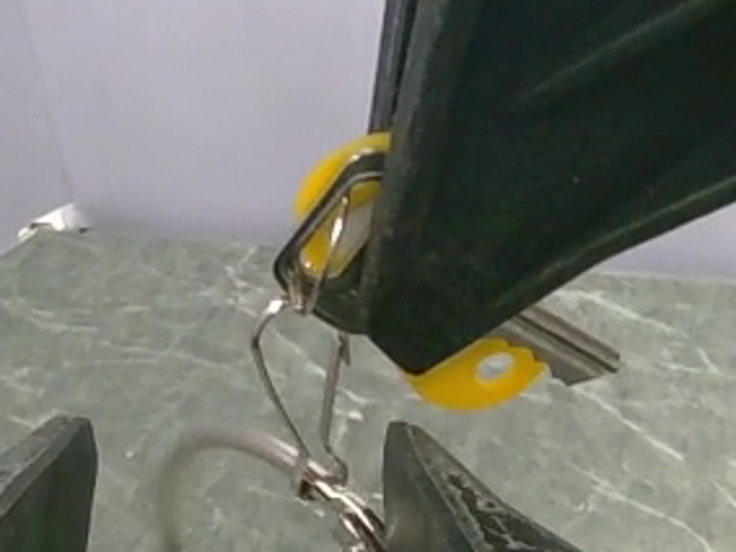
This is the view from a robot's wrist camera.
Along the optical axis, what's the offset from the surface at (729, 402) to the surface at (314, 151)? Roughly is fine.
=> 0.25 metres
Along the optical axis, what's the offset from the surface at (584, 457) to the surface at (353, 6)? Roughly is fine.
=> 0.21 metres
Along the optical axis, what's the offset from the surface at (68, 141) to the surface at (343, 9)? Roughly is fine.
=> -0.16 metres
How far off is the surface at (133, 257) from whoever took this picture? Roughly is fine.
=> 0.81 metres
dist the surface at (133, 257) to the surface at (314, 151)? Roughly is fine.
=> 0.17 metres
